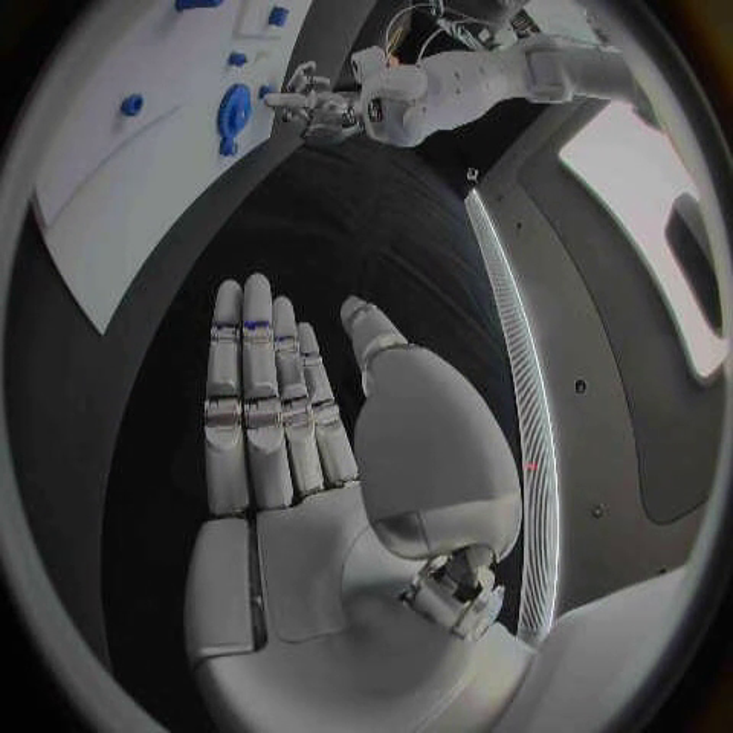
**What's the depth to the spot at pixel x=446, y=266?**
around 1.28 metres

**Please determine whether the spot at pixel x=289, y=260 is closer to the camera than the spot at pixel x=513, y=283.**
yes

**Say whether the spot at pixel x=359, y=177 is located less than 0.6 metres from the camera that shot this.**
no

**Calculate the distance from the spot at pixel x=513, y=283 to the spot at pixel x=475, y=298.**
around 0.55 metres

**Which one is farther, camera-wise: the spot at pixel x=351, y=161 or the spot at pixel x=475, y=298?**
the spot at pixel x=475, y=298

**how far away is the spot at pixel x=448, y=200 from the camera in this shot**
around 1.86 metres

